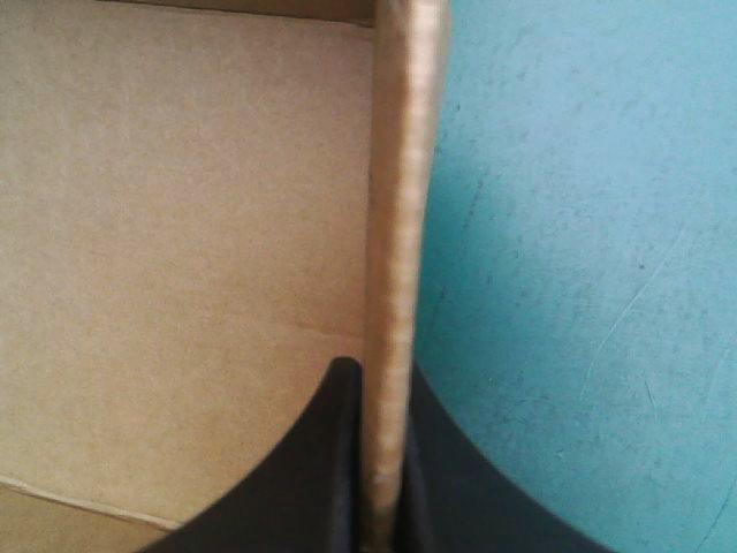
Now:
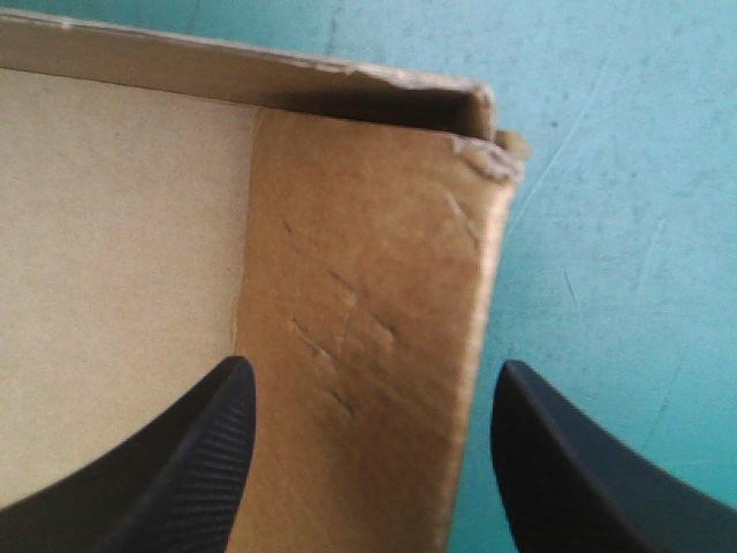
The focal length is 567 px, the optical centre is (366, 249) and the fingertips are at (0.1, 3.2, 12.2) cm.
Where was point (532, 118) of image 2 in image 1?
[624, 261]
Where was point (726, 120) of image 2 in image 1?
out of view
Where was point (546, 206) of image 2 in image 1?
[632, 327]
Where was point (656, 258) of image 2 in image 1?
[721, 379]
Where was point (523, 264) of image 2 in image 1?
[611, 369]
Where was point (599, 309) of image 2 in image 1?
[672, 414]
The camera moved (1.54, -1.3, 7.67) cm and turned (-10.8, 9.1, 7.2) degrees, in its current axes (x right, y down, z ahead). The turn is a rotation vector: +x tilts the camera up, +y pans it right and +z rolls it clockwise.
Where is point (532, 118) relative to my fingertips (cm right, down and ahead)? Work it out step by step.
Match in image 1: (624, 261)
Lens distortion: small, but the shift is too small to rely on once the turn is undone
Estimated depth ≈ 18.6 cm
Right of the camera = (x - centre x) × depth / focal length = (532 - 366) × 18.6 / 567 = 5.4 cm
Down from the camera = (y - centre y) × depth / focal length = (118 - 249) × 18.6 / 567 = -4.3 cm
From the fingertips = (right, down, depth) - fingertips = (5.4, -4.3, 18.6) - (0.1, 3.2, 12.2) = (5.3, -7.5, 6.4) cm
Would the fingertips close on that exact spot? no
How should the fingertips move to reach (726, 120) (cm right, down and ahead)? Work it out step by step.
Match in image 1: out of view, so can't triangulate
Estimated depth ≈ 18.4 cm
Right of the camera ≈ 11.5 cm
Down from the camera ≈ -4.1 cm
From the fingertips = (right, down, depth) - fingertips = (11.5, -4.1, 18.4) - (0.1, 3.2, 12.2) = (11.4, -7.3, 6.2) cm
Would the fingertips close on that exact spot? no
